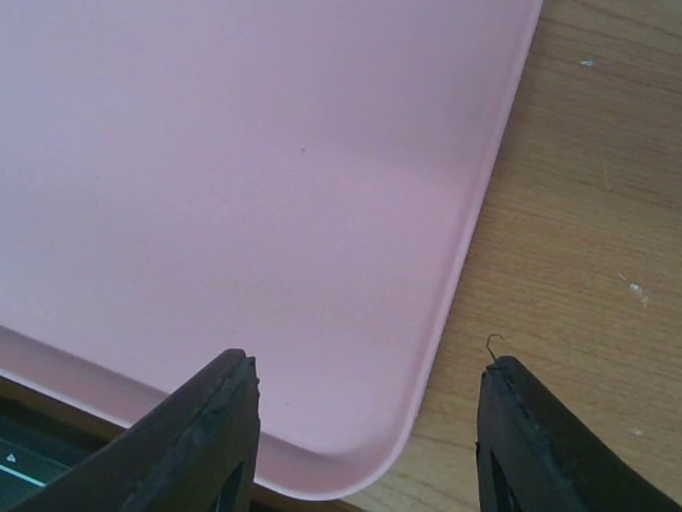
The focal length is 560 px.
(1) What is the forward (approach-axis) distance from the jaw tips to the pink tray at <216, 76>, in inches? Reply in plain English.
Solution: Measured along the approach axis, the fingertips are short of the pink tray at <216, 76> by 5.8 in.
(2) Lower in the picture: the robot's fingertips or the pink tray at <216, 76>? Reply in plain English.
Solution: In the picture, the robot's fingertips appear lower than the pink tray at <216, 76>.
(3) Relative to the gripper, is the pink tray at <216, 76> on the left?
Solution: yes
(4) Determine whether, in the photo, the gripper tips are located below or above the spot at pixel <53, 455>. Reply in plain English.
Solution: The gripper tips appear above the spot at pixel <53, 455> in the photo.
